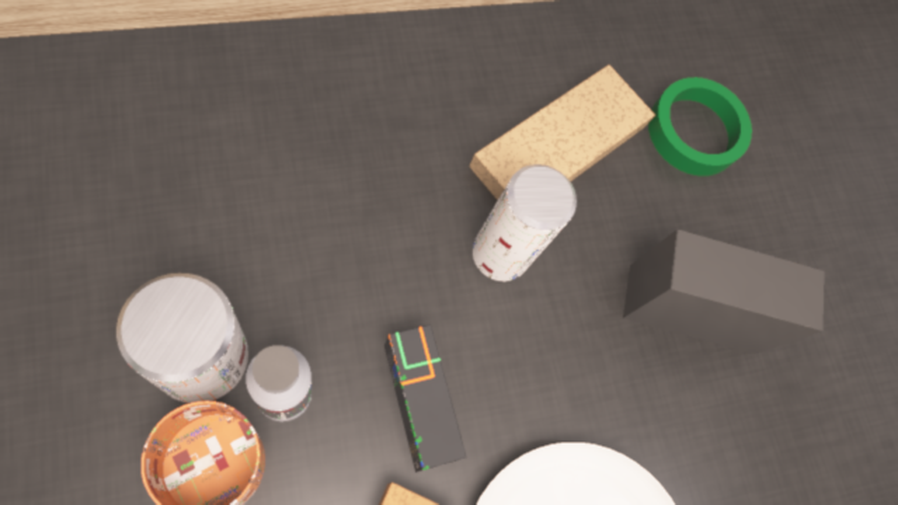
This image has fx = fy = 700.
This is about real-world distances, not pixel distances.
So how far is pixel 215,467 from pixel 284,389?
12.4 cm

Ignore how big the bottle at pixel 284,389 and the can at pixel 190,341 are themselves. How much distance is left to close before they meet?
1.3 cm

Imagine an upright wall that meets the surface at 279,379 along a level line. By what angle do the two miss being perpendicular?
1°

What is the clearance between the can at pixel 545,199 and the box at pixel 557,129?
1.0 cm

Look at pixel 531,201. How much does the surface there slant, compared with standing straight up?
90°

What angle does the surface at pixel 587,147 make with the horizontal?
0°

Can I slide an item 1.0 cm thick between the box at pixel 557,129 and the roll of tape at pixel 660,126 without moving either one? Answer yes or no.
No

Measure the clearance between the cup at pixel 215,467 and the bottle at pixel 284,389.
1.2 cm

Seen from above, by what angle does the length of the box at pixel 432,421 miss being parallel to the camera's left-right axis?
74°

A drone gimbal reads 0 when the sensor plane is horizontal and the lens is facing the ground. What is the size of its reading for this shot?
22°

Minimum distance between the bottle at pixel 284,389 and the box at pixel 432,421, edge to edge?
6.5 cm

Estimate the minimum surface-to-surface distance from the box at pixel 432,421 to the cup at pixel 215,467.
11.0 cm

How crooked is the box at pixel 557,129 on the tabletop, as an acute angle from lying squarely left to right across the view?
39°

